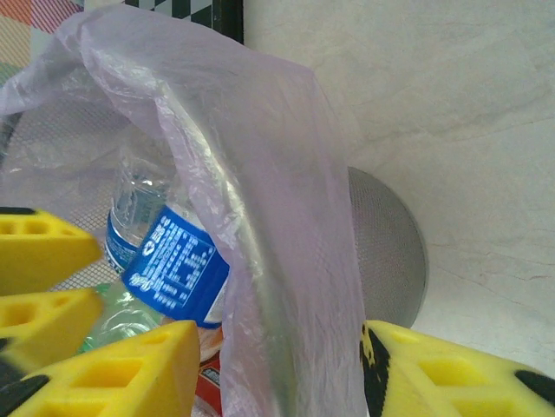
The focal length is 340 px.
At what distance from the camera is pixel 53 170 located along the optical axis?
0.720 ft

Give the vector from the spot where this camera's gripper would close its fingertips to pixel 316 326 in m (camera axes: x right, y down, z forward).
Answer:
(0.012, 0.001, 0.013)

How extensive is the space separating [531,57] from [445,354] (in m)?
0.315

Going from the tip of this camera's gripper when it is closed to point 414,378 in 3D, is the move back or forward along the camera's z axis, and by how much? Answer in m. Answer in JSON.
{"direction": "back", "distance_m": 0.031}

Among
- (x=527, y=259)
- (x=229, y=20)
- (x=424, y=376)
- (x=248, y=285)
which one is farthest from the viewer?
(x=229, y=20)

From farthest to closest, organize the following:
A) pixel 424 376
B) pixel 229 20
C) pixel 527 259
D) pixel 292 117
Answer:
pixel 229 20 > pixel 527 259 > pixel 292 117 > pixel 424 376

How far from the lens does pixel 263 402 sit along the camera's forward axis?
0.279ft

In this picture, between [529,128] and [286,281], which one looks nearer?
[286,281]

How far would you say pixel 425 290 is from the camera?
1.069 feet

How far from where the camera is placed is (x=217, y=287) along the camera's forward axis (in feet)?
0.512

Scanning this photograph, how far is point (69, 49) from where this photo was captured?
0.131m

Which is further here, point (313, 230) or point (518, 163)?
point (518, 163)

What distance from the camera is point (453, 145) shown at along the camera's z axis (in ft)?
1.021

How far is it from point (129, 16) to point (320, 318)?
125mm

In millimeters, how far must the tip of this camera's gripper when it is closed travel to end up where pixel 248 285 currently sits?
20

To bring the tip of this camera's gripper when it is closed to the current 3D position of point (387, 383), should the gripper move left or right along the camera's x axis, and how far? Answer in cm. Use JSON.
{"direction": "right", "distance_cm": 2.3}

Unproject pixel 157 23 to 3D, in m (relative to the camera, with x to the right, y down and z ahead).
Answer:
(-0.042, -0.066, 0.121)

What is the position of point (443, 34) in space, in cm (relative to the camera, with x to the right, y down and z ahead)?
(16.0, -16.4, 31.6)

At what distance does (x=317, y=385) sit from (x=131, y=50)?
11.8cm

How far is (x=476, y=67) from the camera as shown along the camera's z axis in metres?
0.301

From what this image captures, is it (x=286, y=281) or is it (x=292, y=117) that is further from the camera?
(x=292, y=117)

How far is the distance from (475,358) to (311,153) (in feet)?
0.305

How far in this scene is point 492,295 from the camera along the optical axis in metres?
0.293

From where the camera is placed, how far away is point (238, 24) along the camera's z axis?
0.449 meters

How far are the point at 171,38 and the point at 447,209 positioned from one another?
0.937 ft

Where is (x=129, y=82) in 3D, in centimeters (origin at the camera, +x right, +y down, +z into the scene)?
(-4.3, -3.8, 10.2)

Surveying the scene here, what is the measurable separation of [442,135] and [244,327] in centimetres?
30.1
